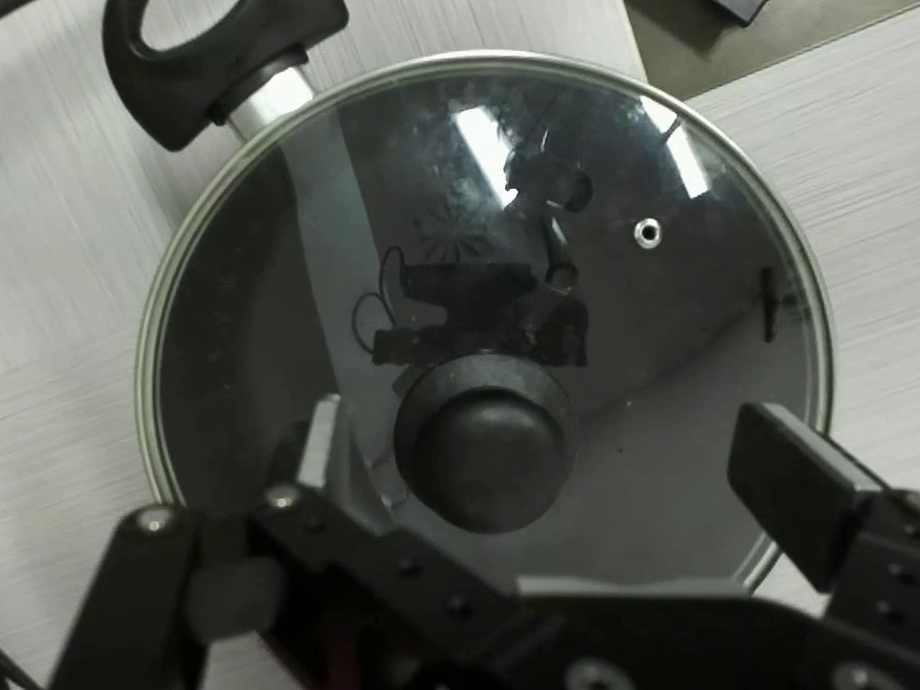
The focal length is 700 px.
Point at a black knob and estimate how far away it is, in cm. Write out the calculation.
Pixel: (487, 415)
Endpoints: (394, 432), (574, 453)
Size in the image = sqrt((574 - 394)^2 + (453 - 432)^2) = 181 px
True size ≈ 5.5 cm
Depth = focal length * true size / size in the image = 700 * 5.5 / 181 = 21.3 cm
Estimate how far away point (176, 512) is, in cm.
11.0
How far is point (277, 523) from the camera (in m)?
0.109
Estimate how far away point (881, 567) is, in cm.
9.4
